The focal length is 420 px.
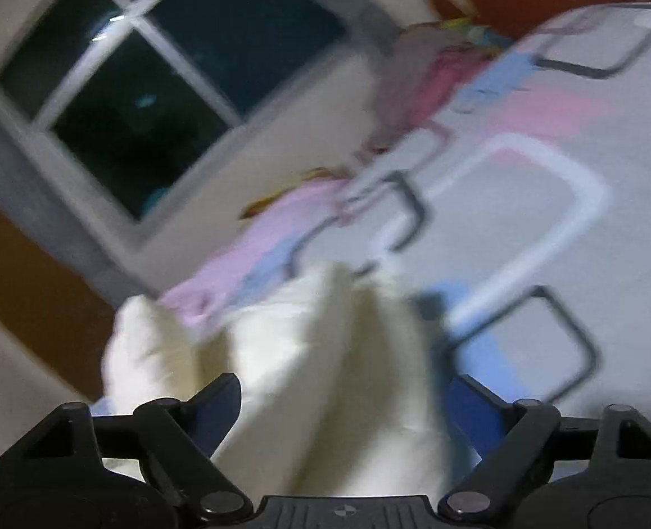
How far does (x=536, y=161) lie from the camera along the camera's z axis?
42.9 centimetres

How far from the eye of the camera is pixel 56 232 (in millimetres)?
1880

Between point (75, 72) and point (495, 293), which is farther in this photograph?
point (75, 72)

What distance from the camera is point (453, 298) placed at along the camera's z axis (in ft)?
1.241

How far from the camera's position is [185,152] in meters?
2.045

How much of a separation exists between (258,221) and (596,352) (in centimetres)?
101.1

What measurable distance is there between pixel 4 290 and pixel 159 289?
43.04 inches

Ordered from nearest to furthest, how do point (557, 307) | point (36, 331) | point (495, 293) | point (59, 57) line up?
point (557, 307) → point (495, 293) → point (59, 57) → point (36, 331)

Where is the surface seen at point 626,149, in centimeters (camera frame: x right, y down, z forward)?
(30.0, -12.1, 33.0)

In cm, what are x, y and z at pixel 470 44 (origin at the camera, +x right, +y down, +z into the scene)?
(50.2, -78.9, 127.4)

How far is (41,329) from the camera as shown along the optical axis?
7.191 ft

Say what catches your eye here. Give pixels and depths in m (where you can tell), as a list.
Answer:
- window (166, 76)
- bedspread (597, 240): 0.293 m

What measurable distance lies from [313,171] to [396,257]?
1.548 meters

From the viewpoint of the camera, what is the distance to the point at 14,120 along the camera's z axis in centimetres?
180.4

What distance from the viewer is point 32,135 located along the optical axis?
1854 millimetres

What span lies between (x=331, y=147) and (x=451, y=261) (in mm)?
1711

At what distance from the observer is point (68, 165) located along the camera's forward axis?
1.941 metres

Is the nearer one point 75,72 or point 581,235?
point 581,235
